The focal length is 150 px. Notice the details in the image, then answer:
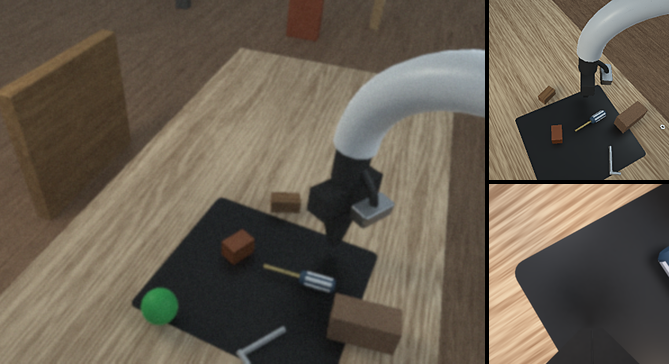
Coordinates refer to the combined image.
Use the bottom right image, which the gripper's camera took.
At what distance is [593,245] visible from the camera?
0.120 meters

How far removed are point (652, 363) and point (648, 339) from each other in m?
0.021

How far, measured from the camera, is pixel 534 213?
0.121 metres

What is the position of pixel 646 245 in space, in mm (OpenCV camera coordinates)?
(54, -23, 118)

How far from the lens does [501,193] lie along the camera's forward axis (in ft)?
0.400

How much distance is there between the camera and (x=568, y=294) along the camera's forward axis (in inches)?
4.84

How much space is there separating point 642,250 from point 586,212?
0.175ft

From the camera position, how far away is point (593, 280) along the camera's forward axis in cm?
12.1

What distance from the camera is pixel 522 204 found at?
12.1cm

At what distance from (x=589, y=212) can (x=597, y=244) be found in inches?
1.02

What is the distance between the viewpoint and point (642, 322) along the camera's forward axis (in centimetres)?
12.1

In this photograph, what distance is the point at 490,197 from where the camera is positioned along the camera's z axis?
123 mm

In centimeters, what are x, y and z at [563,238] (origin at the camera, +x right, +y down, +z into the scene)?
(-1.2, -2.8, 12.1)

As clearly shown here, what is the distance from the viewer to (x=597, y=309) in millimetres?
122

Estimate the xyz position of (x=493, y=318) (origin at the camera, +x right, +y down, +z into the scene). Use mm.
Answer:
(-69, 36, 127)
